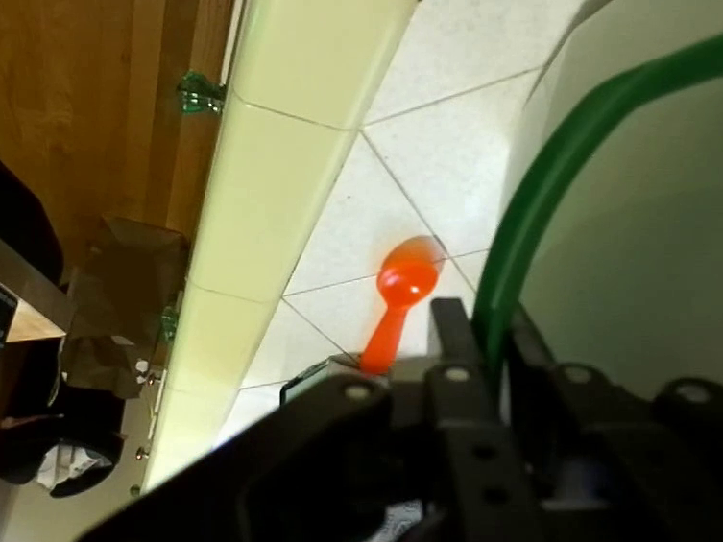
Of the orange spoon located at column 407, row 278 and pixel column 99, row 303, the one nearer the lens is the orange spoon located at column 407, row 278.
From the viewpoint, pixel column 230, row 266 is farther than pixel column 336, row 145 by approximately 8.2 centimetres.
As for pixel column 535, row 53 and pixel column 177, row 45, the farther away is pixel column 177, row 45.
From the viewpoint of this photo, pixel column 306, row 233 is 36.5 centimetres away.
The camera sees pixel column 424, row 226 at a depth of 36.0 centimetres.
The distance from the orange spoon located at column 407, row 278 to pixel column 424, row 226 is 3.5 centimetres.
